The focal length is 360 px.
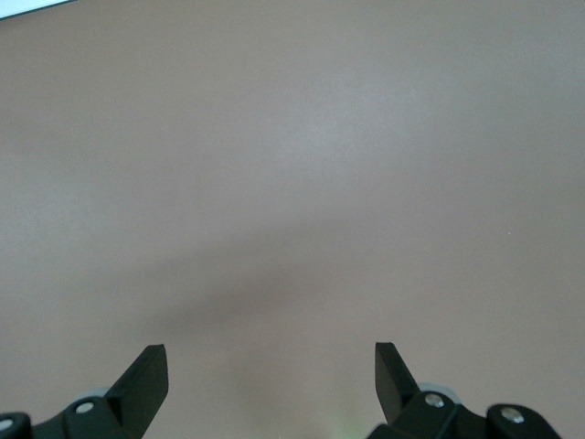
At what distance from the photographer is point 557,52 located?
60.7cm

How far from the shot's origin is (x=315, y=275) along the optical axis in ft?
2.19

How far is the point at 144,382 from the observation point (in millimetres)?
129

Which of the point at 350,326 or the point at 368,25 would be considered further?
the point at 350,326

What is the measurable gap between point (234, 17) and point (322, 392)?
71.5cm

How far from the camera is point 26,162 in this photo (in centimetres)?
64.4

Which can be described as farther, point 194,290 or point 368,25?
point 194,290

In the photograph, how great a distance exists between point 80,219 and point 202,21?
16.65 inches

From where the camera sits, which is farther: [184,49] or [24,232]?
[24,232]

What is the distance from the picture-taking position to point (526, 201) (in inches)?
25.27

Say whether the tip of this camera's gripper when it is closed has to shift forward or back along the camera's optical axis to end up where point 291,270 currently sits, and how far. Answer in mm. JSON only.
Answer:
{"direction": "forward", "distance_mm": 504}

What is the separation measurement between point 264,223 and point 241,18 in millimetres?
359

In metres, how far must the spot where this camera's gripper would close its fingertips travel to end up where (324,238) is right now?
0.50

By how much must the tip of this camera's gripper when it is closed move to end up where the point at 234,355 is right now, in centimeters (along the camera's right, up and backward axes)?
(-10.7, -20.4, -52.8)

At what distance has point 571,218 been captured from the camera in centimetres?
64.4

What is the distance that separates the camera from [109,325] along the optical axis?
68.6 centimetres

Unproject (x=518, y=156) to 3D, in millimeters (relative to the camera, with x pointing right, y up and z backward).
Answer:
(403, 115, -631)

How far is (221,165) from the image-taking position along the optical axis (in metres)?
0.65

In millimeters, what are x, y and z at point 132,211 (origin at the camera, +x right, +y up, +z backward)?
(-301, 17, -655)

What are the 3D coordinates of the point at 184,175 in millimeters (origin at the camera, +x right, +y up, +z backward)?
(-203, 84, -648)

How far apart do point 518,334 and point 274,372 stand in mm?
478

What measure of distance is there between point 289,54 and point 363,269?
40.8 cm

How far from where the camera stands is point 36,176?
0.65 metres

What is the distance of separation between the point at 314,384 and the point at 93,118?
65.1 cm

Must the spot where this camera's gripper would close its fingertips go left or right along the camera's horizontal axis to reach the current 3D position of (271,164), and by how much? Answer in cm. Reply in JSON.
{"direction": "left", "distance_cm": 3.2}
